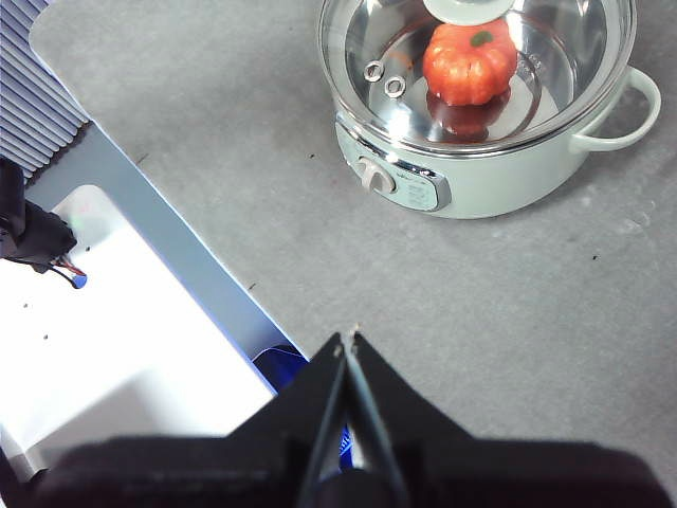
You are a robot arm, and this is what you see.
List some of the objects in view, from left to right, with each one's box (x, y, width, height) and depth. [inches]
blue plastic object: [73, 275, 15, 14]; 21.1 in
glass lid: [318, 0, 318, 156]; 19.6 in
light green electric pot: [318, 0, 343, 218]; 14.1 in
red pumpkin: [423, 19, 94, 87]; 16.1 in

